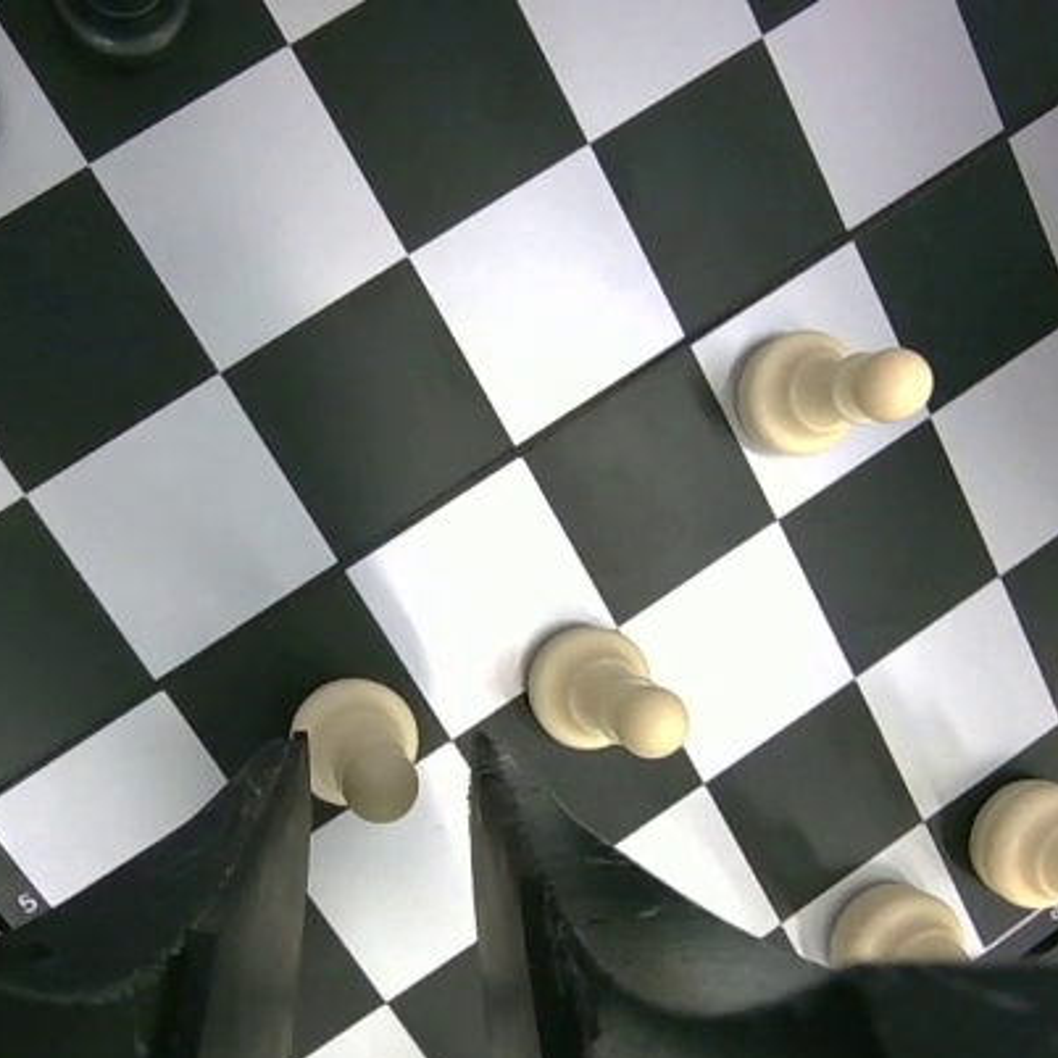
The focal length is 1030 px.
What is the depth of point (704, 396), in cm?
17.7
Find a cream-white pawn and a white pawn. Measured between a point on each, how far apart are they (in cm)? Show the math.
Cream-white pawn: pixel (596, 698), depth ≈ 16.4 cm
White pawn: pixel (806, 388), depth ≈ 16.7 cm
Offset across the image ≈ 6.1 cm
Depth offset = 16.7 − 16.4 = 0.3 cm
Straight-line distance = √(offset across the image² + depth offset²) = √(6.1² + 0.3²) = 6.1 cm
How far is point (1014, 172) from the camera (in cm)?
18.3
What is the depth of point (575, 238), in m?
0.168
